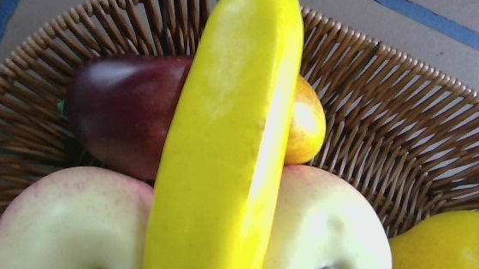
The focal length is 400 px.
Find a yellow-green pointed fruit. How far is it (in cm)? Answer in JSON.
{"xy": [221, 168], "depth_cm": 12.3}
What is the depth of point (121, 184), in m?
0.16
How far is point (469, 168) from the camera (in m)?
0.22
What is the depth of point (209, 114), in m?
0.13
